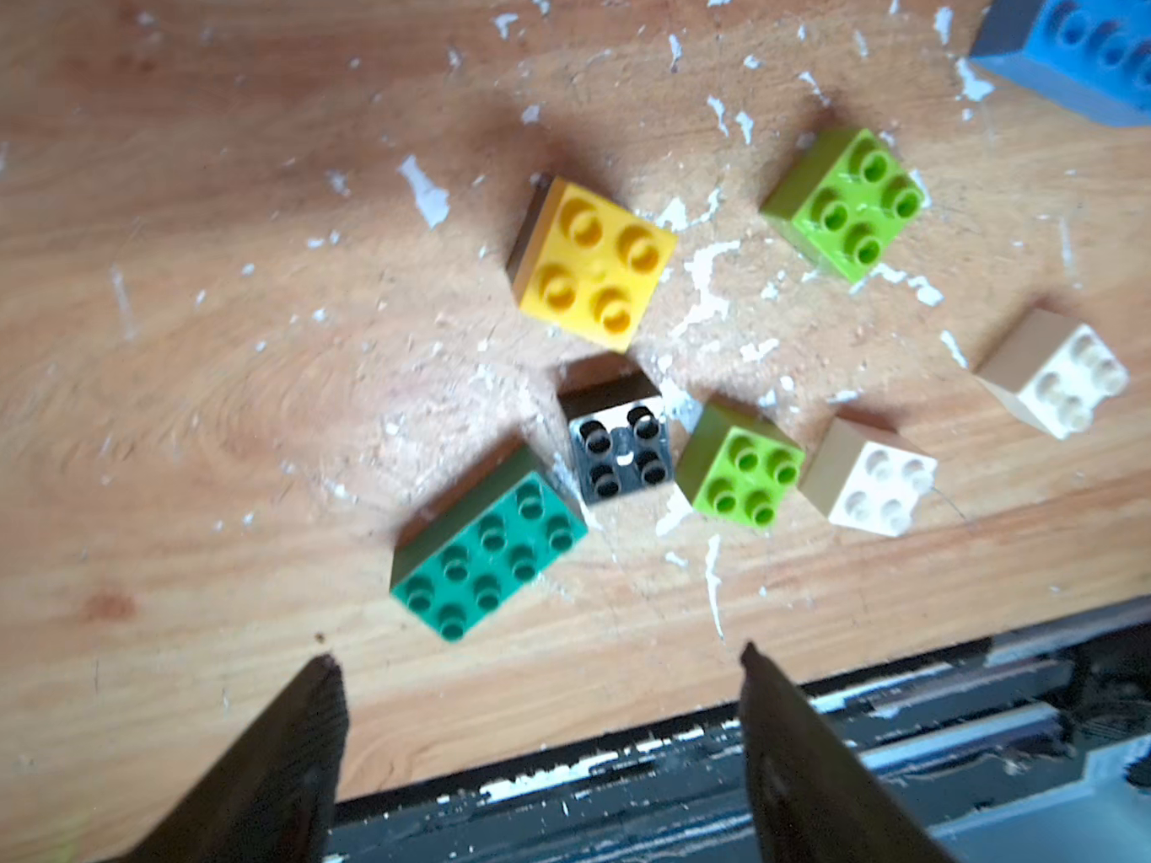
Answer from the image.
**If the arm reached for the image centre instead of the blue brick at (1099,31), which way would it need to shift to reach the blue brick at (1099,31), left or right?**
right

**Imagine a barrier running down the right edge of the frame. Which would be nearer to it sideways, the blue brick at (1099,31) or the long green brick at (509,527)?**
the blue brick

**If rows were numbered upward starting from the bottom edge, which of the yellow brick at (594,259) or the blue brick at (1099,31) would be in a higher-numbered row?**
the blue brick

